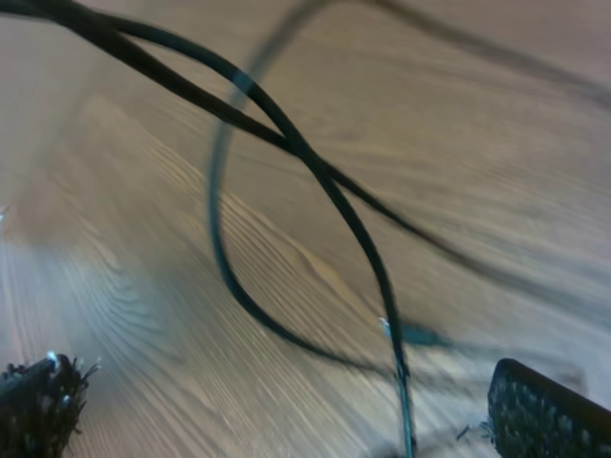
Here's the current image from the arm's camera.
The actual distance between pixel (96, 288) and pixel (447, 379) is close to 45.1 cm.
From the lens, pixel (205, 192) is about 49.4 cm away.
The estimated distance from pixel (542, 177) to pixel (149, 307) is 40.5 cm.
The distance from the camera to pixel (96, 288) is 53.4 cm.
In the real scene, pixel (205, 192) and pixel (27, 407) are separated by 43.4 cm, point to point.
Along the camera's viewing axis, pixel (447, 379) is 28.0 cm out.
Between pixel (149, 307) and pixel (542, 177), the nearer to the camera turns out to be pixel (542, 177).
